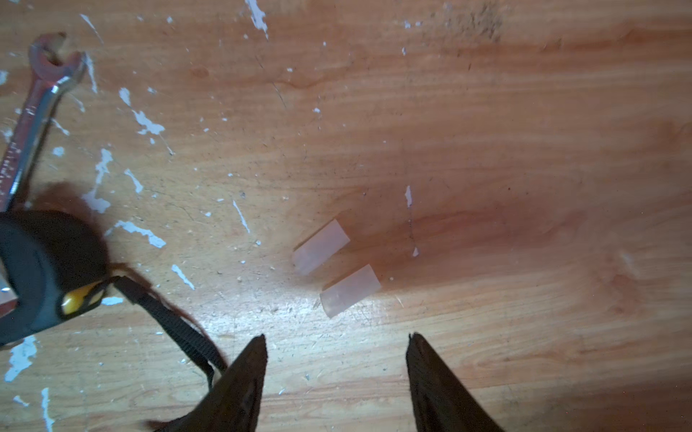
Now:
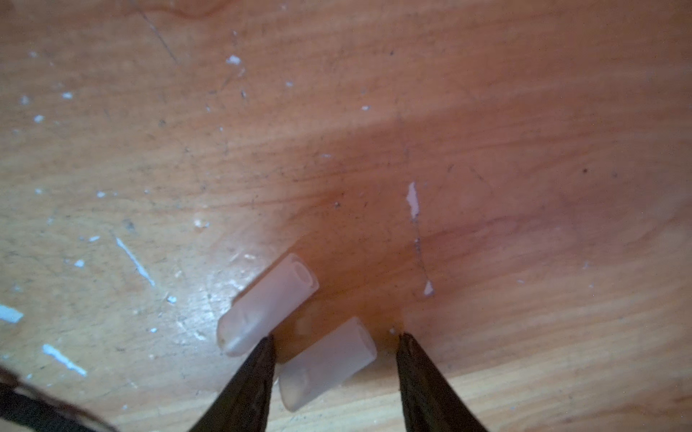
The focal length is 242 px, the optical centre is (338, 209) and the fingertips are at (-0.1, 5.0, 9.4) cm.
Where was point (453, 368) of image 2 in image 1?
[430, 310]
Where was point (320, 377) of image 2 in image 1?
[345, 300]
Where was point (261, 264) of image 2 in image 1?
[316, 225]
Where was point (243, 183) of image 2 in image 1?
[312, 176]
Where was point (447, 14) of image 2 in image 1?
[431, 98]
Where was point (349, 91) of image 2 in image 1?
[376, 132]
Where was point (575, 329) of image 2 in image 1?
[508, 290]
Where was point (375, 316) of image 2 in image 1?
[382, 266]
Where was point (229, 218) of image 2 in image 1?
[301, 195]
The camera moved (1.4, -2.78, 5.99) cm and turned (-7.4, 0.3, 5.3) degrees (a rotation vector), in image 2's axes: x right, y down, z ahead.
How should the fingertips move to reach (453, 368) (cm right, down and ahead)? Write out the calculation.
In image 1: (430, 310)
Lens distortion: small
With the camera's turn undone = (430, 310) rotated by (7.4, -0.3, -5.3) degrees = (432, 267)
Shift in y = 267 - 368 = -101 px
Pixels from centre = 267 - 209 = 58 px
Depth = (focal length × move down - pixels from centre × move ahead) / shift = (242 × (-2.78) - 58 × 5.99) / (-101) = (-672.76 - 347.42) / (-101) = -1020.18 / (-101) = 10.1 cm
Right of the camera ≈ 4.8 cm
Down from the camera ≈ 6.2 cm
From the fingertips = (right, down, depth) - fingertips = (4.8, 6.2, 10.1) - (-0.1, 5.0, 9.4) = (4.9, 1.2, 0.7) cm
Between the fingers? maybe
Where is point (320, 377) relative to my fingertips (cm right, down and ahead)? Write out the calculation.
In image 1: (345, 300)
Lens distortion: small
With the camera's turn undone = (345, 300) rotated by (7.4, -0.3, -5.3) degrees = (350, 265)
Shift in y = 265 - 377 = -112 px
Pixels from centre = 265 - 209 = 56 px
Depth = (focal length × move down - pixels from centre × move ahead) / shift = (242 × (-2.78) - 56 × 5.99) / (-112) = (-672.76 - 335.44) / (-112) = -1008.2 / (-112) = 9.0 cm
Right of the camera ≈ -0.7 cm
Down from the camera ≈ 5.9 cm
From the fingertips = (right, down, depth) - fingertips = (-0.7, 5.9, 9.0) - (-0.1, 5.0, 9.4) = (-0.6, 0.9, -0.4) cm
Between the fingers? yes
